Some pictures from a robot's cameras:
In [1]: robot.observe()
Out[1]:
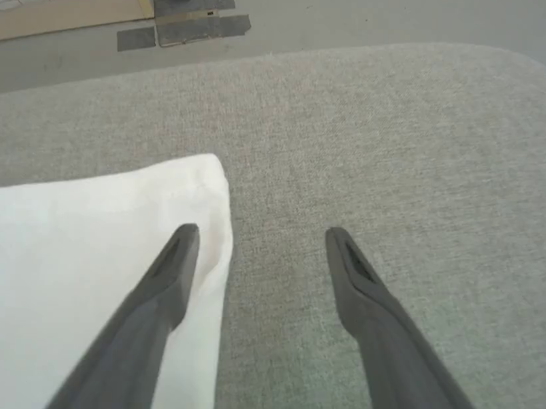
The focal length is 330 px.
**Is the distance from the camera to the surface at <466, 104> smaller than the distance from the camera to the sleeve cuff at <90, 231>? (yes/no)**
no

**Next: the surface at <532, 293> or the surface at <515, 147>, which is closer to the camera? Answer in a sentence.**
Of the surface at <532, 293> and the surface at <515, 147>, the one in front from the camera's view is the surface at <532, 293>.

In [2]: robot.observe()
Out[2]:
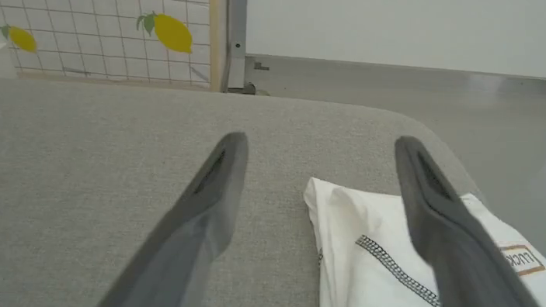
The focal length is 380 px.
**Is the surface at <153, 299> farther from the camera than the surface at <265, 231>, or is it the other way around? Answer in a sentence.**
Of the surface at <153, 299> and the surface at <265, 231>, the more distant from the viewpoint is the surface at <265, 231>.

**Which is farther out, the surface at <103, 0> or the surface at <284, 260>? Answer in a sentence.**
Of the two, the surface at <103, 0> and the surface at <284, 260>, the farther is the surface at <103, 0>.

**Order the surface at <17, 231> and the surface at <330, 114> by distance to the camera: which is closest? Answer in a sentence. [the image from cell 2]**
Between the surface at <17, 231> and the surface at <330, 114>, the lens is nearest to the surface at <17, 231>.

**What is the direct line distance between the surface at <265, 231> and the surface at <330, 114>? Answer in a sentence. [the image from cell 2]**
In the real scene, the surface at <265, 231> and the surface at <330, 114> are separated by 17.6 centimeters, point to point.

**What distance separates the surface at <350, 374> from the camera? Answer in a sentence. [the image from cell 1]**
The surface at <350, 374> is at a depth of 11.5 centimeters.

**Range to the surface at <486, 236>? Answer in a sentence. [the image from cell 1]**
Along the camera's viewing axis, the surface at <486, 236> is 14.1 centimeters out.

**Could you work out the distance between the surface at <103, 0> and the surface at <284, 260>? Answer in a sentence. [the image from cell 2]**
A straight line from the surface at <103, 0> to the surface at <284, 260> would be 78.2 centimeters long.

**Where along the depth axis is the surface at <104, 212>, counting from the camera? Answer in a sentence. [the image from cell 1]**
The camera sees the surface at <104, 212> at a depth of 13.2 centimeters.

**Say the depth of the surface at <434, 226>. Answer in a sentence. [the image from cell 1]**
From the look of it, the surface at <434, 226> is 14.0 centimeters from the camera.

